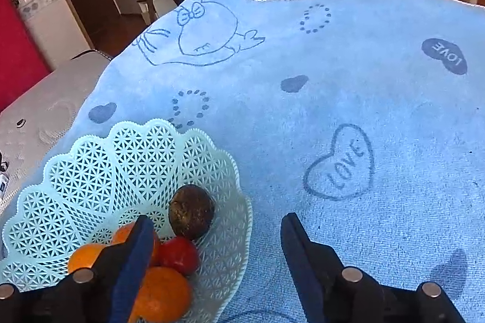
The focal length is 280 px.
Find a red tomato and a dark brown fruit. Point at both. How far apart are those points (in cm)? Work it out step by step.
Red tomato: at (177, 254), depth ≈ 18.9 cm
Dark brown fruit: at (190, 208), depth ≈ 20.2 cm
Gap across the image ≈ 3.2 cm
Depth gap = 20.2 - 18.9 = 1.3 cm
Straight-line distance = √(gap across the image² + depth gap²) = √(3.2² + 1.3²) = 3.5 cm
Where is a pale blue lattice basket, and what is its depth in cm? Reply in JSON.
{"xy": [93, 189], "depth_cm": 26.0}
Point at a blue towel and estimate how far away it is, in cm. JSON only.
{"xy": [385, 116], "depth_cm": 23.6}
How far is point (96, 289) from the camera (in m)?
0.07
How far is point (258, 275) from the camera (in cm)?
18.2
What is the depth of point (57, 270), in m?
0.21
